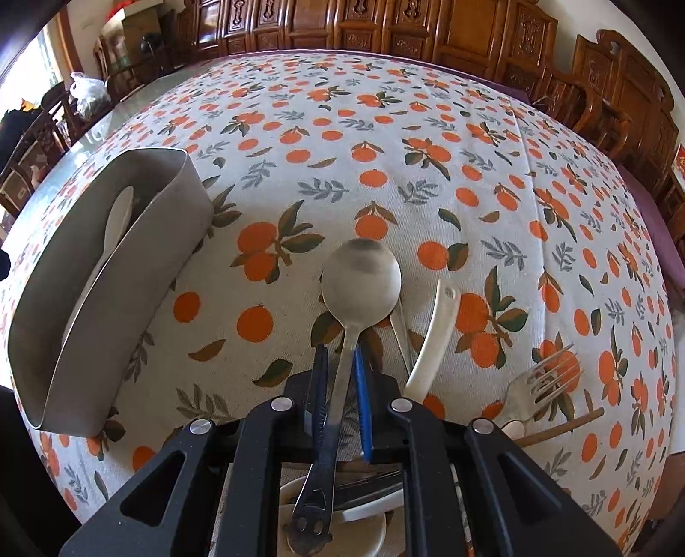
(1) From where the camera is, is pixel 239,175 the more distant one compared to pixel 362,86? Answer yes or no.
Solution: No
(2) What's the 3D distance pixel 362,86 to pixel 167,240?
Solution: About 33.0 centimeters
(3) Could you estimate how far pixel 190,125 is from the camera?
Solution: About 25.9 centimeters
(4) Could you estimate how far pixel 526,285 is from the camera?
Solution: About 14.7 centimeters
(5) Pixel 120,216 is it farther from camera than pixel 167,240? Answer yes or no.
Solution: Yes
(6) So how far away from us is pixel 214,225 in this picture?
Solution: About 17.2 centimeters
